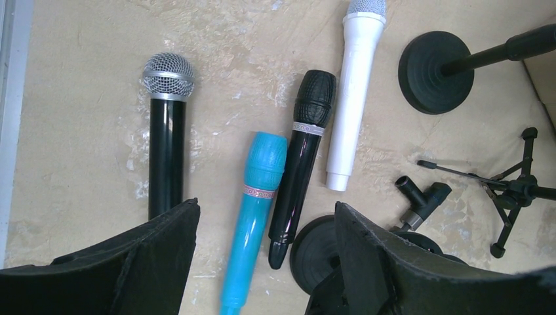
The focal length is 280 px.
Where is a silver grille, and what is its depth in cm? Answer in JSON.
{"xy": [168, 78], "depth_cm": 27.4}
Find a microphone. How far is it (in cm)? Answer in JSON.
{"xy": [317, 88], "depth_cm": 30.9}
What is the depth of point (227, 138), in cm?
33.2
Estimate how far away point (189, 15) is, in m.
0.32
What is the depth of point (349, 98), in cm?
32.9
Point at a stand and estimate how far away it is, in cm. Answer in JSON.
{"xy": [438, 62], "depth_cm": 36.8}
